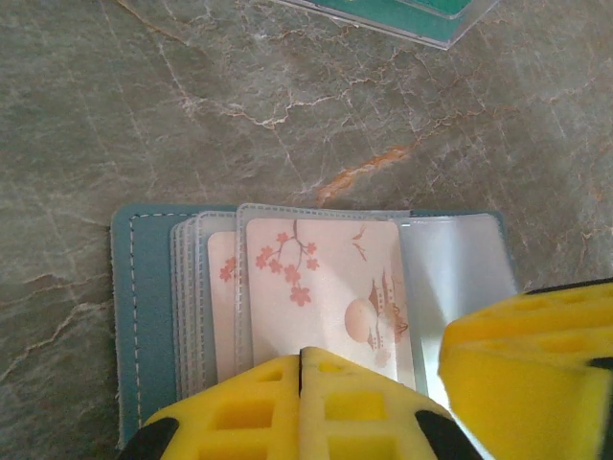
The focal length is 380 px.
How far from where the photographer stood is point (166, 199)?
10.0 centimetres

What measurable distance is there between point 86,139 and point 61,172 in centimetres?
1.1

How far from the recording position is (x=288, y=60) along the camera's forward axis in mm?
133

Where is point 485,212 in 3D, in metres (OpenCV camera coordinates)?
(0.087, -0.009, 0.177)

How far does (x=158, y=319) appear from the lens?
0.092 metres

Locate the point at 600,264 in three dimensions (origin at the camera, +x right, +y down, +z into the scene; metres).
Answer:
(0.187, 0.021, 0.234)

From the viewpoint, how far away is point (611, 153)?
0.285 m

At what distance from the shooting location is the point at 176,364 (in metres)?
0.091

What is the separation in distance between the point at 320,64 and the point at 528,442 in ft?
0.427

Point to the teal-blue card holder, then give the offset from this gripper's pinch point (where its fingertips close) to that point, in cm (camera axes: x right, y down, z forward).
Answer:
(125, 287), offset (-4.3, -2.1, -0.3)

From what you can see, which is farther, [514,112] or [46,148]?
[514,112]

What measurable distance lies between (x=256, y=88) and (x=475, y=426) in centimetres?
11.5

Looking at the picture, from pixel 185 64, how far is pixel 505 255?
0.155 metres

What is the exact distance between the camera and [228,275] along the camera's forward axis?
0.307 ft

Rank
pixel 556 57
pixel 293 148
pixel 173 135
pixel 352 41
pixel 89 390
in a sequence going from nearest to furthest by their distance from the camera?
pixel 89 390
pixel 173 135
pixel 293 148
pixel 352 41
pixel 556 57

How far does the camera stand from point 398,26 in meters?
0.167

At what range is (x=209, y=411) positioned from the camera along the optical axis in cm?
6.4

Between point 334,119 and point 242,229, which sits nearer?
point 242,229
